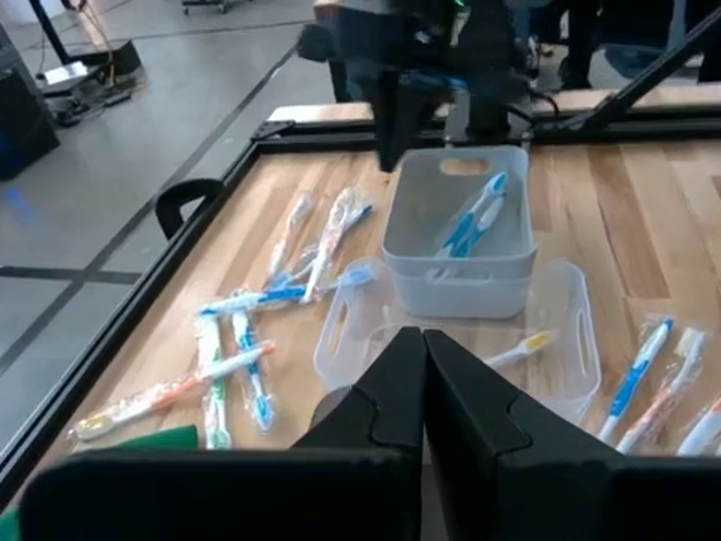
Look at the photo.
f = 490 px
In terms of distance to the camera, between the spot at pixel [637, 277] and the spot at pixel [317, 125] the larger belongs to the spot at pixel [317, 125].
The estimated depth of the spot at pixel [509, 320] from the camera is 479 mm.
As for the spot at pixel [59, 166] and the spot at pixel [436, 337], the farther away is the spot at pixel [59, 166].
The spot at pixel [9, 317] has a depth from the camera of 2130 mm.
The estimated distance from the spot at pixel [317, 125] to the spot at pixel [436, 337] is 835 mm.
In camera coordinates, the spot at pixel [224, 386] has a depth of 470 mm.
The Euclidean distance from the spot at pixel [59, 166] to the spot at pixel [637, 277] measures 3760 mm.
